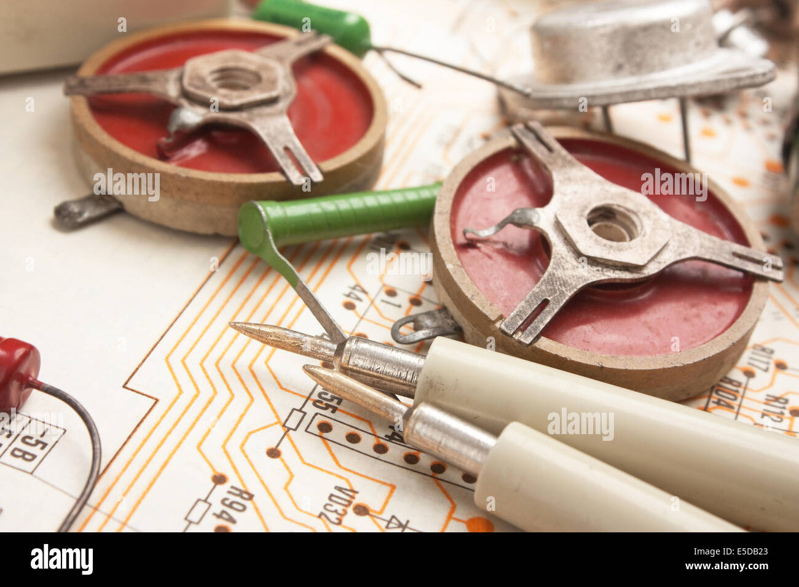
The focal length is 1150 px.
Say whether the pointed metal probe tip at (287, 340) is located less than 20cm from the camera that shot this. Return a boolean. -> True
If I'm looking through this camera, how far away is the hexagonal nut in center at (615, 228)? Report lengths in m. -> 0.129
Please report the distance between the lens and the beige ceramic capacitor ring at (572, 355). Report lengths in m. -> 0.115
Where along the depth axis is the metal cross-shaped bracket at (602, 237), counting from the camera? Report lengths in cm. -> 13.1
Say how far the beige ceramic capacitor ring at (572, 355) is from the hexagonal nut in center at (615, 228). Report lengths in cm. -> 2.1
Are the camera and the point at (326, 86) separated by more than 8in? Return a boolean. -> False
